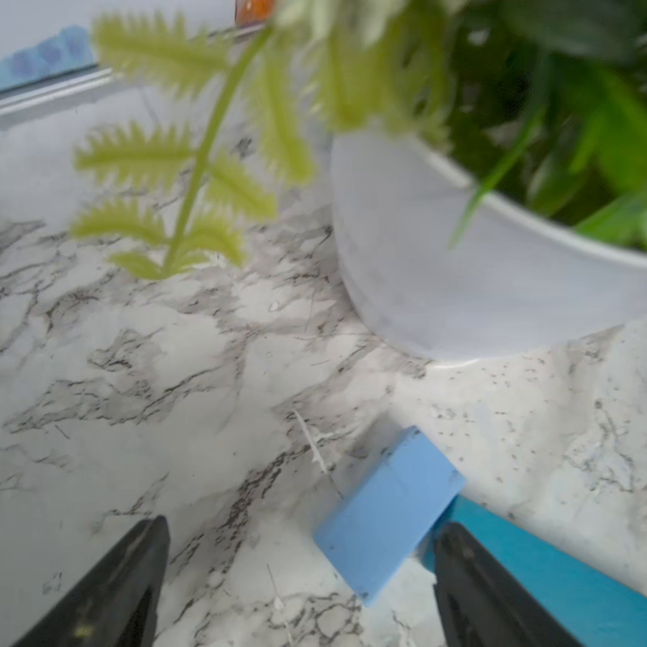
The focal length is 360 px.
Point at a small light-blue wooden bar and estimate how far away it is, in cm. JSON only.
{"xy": [390, 520], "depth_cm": 14.2}
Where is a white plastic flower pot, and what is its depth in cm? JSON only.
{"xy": [474, 280], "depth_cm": 8.8}
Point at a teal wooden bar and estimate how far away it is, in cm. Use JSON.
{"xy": [558, 577], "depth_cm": 13.9}
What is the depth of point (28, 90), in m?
0.232
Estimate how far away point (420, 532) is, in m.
0.142
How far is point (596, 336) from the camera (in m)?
0.190
